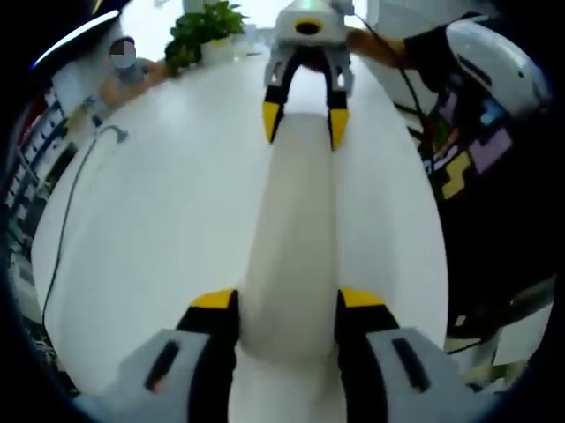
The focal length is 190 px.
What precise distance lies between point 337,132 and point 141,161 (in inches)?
11.61

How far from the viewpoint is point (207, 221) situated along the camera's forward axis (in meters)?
0.157

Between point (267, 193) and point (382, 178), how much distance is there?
0.407 ft

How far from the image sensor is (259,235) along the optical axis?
0.392ft

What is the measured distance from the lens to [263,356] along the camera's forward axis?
77 millimetres

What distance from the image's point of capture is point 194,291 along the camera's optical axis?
0.123 metres

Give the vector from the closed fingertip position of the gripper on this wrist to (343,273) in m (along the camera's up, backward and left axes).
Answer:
(0.002, -0.003, -0.044)

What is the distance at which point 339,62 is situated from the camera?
158 millimetres

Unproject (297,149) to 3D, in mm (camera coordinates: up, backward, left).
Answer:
(57, -169, -10)

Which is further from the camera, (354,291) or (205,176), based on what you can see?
(205,176)

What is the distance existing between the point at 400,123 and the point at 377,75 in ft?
7.230

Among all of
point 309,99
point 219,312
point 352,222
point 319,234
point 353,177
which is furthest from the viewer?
point 309,99

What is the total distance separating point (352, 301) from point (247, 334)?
6.2 cm

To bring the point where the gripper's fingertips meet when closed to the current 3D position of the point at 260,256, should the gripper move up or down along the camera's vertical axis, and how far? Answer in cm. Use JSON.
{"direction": "up", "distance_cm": 2.1}

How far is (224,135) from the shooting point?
0.763 ft

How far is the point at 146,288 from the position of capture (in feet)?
0.394

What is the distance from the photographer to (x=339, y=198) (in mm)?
164

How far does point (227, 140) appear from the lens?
22.4cm

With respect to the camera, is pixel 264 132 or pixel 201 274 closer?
pixel 201 274

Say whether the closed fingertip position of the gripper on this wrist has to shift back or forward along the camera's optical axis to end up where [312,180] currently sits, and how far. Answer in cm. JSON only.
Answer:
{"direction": "forward", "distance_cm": 1.9}

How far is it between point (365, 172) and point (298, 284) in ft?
0.455

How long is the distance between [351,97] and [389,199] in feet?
0.817

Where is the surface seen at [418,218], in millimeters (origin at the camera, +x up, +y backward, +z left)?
(-10, -148, -128)

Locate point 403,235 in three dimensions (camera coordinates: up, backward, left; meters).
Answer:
(-0.024, -0.140, -0.103)

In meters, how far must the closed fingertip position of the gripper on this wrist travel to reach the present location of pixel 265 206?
0.055

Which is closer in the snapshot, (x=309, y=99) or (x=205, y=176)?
(x=205, y=176)

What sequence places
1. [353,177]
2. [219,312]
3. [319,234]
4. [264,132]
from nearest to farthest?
[219,312]
[319,234]
[353,177]
[264,132]
